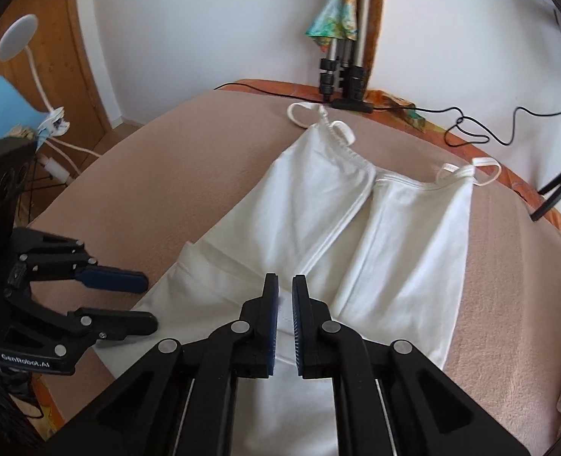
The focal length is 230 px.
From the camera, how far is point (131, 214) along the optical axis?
0.714 ft

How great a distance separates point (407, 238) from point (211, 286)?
154 millimetres

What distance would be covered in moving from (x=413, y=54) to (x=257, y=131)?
285 millimetres

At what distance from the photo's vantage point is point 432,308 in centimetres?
13.6

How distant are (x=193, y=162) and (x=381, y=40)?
0.348 m

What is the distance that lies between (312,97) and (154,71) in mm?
680

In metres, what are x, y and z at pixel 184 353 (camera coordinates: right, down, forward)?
(-0.034, 0.044, 0.068)

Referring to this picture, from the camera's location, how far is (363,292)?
0.153 m

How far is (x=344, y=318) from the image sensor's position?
0.143 metres

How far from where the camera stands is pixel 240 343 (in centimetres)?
7.4

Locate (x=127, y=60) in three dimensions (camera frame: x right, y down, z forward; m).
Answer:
(-0.673, -0.721, 0.645)

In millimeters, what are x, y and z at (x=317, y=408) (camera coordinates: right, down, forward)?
(22, 110, 109)

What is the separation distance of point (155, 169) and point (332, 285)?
9.82 inches

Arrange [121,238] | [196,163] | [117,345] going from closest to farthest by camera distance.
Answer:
[117,345]
[121,238]
[196,163]

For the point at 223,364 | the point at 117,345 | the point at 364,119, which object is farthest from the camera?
the point at 364,119

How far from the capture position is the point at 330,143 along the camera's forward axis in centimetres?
22.4

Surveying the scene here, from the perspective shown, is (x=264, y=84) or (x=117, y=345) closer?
(x=117, y=345)

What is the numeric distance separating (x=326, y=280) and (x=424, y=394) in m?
0.113

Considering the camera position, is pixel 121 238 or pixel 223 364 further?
pixel 121 238

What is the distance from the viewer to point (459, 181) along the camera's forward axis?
17.2 centimetres

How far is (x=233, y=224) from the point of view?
0.605 ft

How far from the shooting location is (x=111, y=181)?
0.259 metres

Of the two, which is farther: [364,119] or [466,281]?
[364,119]
